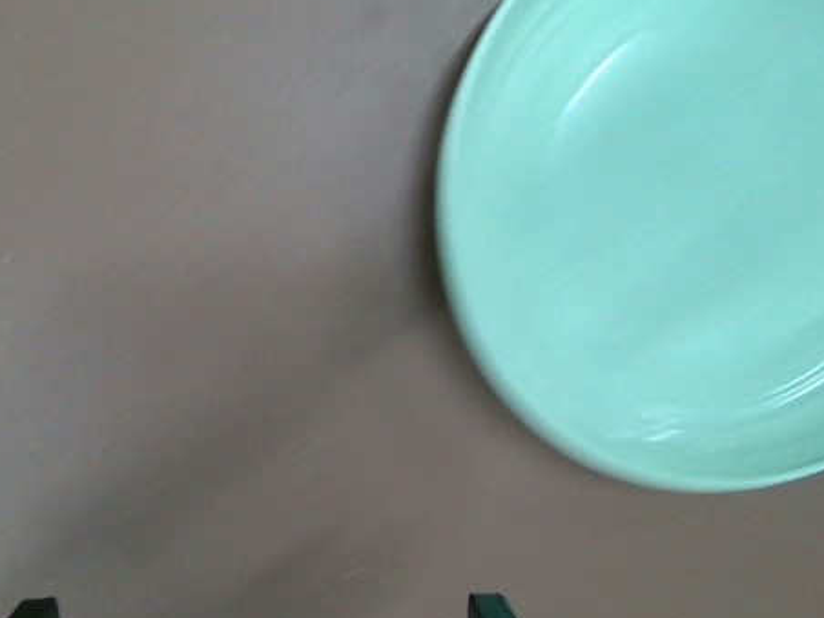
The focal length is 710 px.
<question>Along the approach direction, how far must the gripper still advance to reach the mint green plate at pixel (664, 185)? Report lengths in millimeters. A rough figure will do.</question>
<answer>Approximately 90 mm.</answer>
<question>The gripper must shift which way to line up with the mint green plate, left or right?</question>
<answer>My answer: right.</answer>
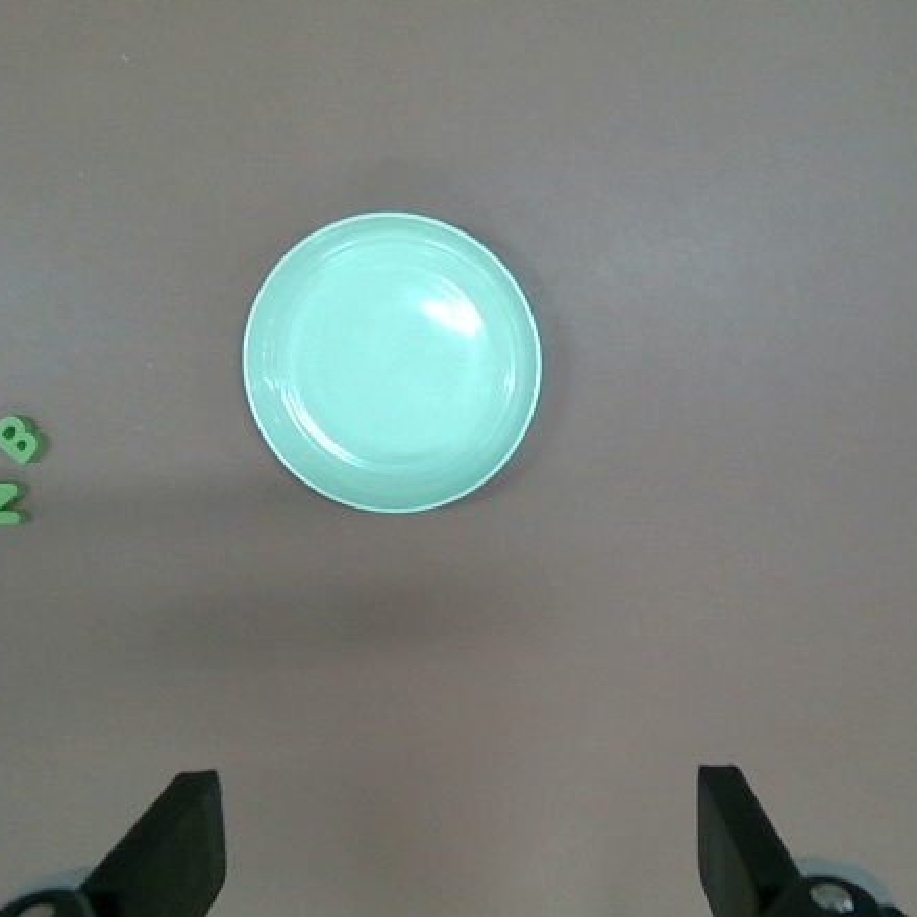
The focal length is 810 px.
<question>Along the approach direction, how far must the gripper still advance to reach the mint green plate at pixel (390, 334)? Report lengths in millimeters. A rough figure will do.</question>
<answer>Approximately 408 mm.</answer>
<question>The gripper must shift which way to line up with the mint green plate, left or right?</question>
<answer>My answer: left.</answer>
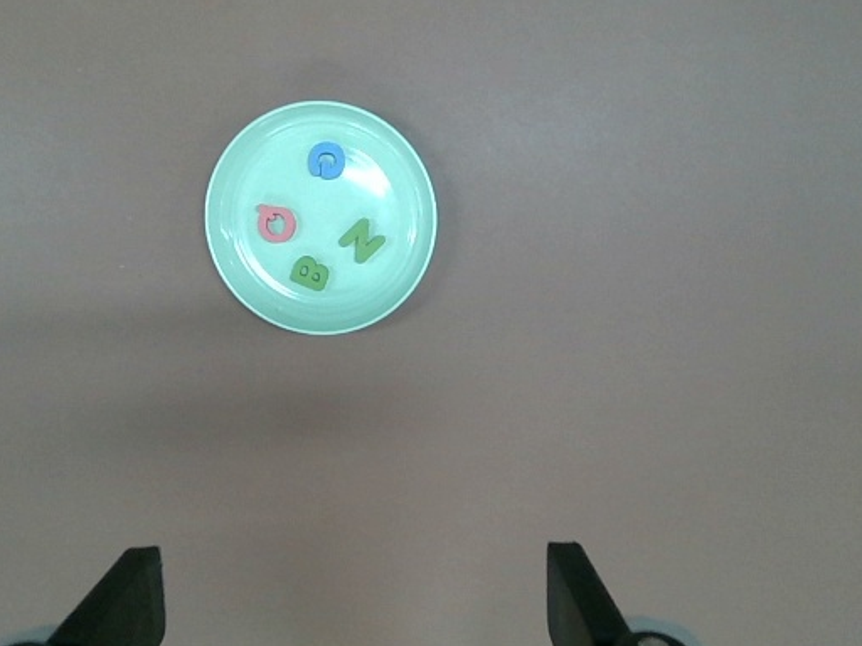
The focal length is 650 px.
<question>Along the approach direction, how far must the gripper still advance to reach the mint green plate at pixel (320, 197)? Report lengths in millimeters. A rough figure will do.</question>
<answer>Approximately 427 mm.</answer>
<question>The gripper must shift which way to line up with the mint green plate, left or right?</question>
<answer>My answer: left.</answer>
